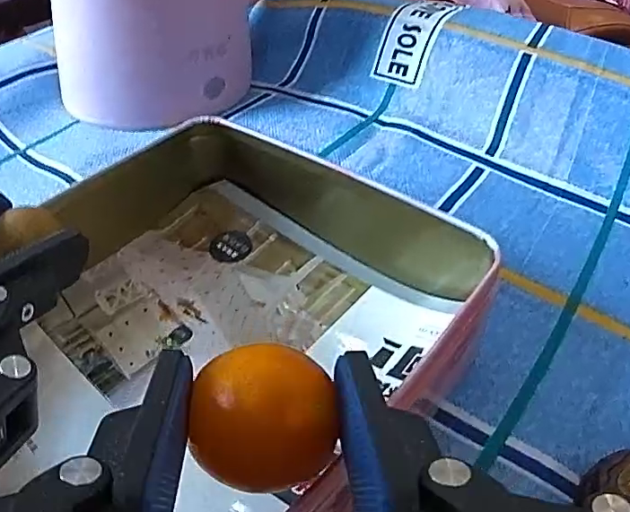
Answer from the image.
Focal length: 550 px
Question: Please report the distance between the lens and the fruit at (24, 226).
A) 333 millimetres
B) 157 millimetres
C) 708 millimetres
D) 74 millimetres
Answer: B) 157 millimetres

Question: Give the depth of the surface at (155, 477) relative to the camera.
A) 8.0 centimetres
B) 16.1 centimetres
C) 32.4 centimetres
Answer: A) 8.0 centimetres

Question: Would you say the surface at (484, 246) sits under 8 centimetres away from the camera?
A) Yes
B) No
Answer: B) No

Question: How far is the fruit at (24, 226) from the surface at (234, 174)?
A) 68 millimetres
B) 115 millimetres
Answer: B) 115 millimetres

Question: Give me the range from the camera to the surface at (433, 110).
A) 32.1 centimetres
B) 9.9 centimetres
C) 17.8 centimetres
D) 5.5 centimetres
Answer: A) 32.1 centimetres

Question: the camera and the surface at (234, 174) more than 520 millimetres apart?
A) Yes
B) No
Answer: B) No

